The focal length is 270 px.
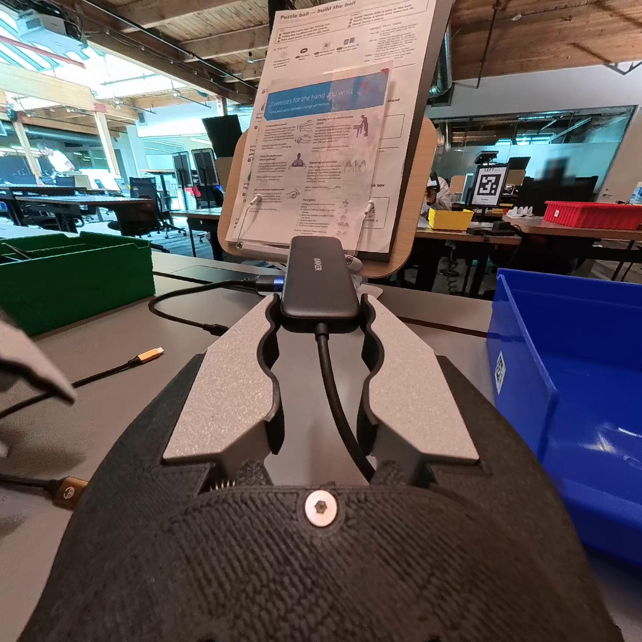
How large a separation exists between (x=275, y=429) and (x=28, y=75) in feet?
24.745

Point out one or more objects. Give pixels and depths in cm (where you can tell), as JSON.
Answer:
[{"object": "orange-plugged cable", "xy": [151, 355]}, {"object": "blue-ringed plug", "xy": [269, 281], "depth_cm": 15.7}, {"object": "dark grey USB hub", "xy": [318, 278], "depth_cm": 15.4}, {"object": "green bin", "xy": [69, 274], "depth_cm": 38.3}, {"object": "blue bin", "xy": [555, 382]}]

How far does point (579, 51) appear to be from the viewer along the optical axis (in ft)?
15.045

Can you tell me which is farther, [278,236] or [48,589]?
[278,236]

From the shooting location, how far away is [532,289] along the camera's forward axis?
1.143 feet

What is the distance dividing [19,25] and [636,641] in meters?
6.515

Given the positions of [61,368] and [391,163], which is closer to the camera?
[61,368]

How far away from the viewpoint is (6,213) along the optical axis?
4041 millimetres

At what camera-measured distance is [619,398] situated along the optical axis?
0.934 ft

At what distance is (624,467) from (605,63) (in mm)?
7899

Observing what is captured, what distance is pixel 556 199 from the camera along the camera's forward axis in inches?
78.47

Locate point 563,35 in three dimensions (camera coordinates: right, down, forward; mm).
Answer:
(3927, -4625, 4360)

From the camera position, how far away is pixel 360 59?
418mm

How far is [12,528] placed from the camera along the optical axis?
16.6 cm

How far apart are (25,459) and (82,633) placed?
0.265 meters

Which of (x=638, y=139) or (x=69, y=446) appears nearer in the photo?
(x=69, y=446)

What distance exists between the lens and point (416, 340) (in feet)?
0.323

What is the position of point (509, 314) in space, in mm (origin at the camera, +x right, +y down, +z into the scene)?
(178, -6, 255)
